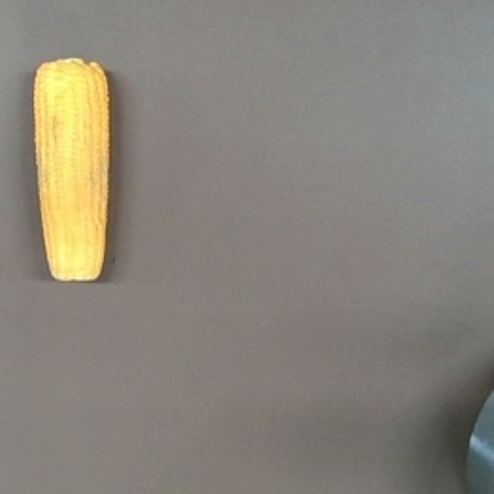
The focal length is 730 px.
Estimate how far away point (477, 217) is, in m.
0.553
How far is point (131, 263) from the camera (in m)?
0.559
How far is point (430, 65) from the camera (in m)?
0.531
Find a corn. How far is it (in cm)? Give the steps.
Pixel: (72, 85)
Edge pixels: (71, 59), (71, 279)
Size in the image = 279 − 59 = 220 px
True size ≈ 15.2 cm
Depth = focal length × true size / size in the image = 730 × 15.2 / 220 = 50.4 cm
